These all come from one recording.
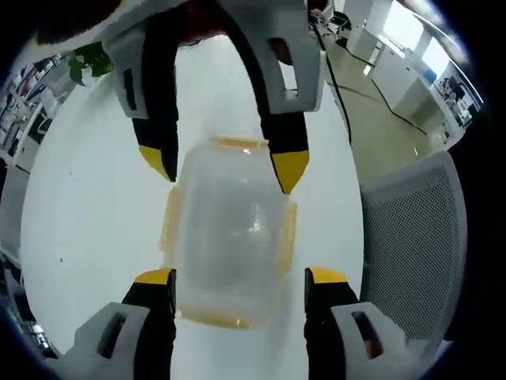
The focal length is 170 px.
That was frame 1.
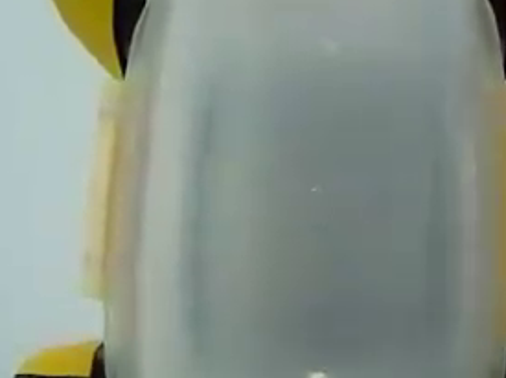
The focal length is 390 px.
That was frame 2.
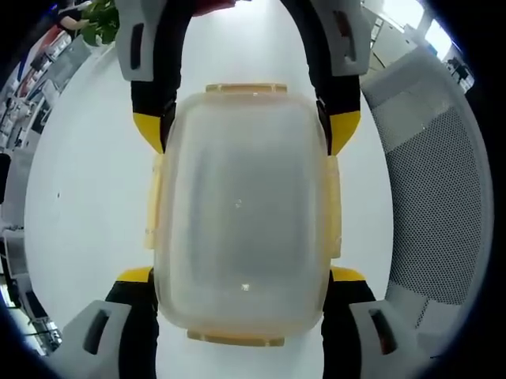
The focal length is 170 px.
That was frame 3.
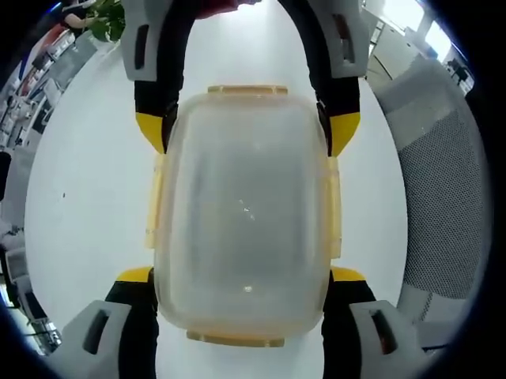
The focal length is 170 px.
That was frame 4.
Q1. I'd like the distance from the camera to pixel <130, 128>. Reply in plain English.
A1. Around 8 inches.

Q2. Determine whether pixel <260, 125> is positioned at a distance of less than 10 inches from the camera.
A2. yes

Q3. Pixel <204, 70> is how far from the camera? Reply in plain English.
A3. I'd estimate 8 inches.

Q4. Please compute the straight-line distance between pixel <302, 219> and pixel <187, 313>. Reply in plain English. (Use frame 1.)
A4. ~8 inches

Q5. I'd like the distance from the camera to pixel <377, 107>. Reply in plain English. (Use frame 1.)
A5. Estimated at 58 inches.

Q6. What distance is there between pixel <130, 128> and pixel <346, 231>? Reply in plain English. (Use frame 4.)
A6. My estimate is 13 inches.

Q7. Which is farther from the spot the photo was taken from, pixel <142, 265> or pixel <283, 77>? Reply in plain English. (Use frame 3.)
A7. My answer is pixel <283, 77>.

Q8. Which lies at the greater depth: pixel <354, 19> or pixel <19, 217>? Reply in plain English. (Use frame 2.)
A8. pixel <19, 217>

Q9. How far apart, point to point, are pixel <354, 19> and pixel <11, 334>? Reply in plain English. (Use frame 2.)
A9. Roughly 10 inches in a straight line.

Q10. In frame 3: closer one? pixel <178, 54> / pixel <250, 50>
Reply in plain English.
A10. Pretty sure it's pixel <178, 54>.

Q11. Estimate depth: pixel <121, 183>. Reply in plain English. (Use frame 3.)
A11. The depth is 7 inches.

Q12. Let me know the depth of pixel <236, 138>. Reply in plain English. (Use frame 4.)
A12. About 6 inches.

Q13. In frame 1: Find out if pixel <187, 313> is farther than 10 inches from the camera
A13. no

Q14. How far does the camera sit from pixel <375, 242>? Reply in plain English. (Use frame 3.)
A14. Looks like 6 inches.

